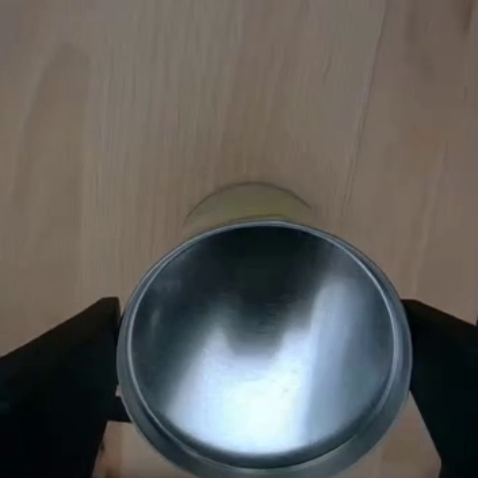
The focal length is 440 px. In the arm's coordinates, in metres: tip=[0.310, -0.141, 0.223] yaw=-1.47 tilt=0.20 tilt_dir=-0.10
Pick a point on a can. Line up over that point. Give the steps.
Can: at (263, 355)
Spot straight below the gripper: (268, 324)
Error right in the image: about -0.002 m
Error up in the image: about -0.007 m
Image right, in the arm's axes = (cos(yaw), sin(yaw)) = (cos(-1.47), sin(-1.47)) = (0.101, -0.995)
Image up, in the arm's axes = (-sin(yaw), cos(yaw)) = (0.995, 0.101)
Move = error right * image right + error up * image up = -0.002 * (0.101, -0.995) + (-0.007) * (0.995, 0.101) = (-0.007, 0.001) m
Goal = tip + move = (0.310, -0.141) + (-0.007, 0.001) = (0.303, -0.140) m
Length of the move = sqrt((-0.007)^2 + 0.001^2) = 0.007 m
Lined up to begin with (within 0.02 m)? 0.007 < 0.02, so yes
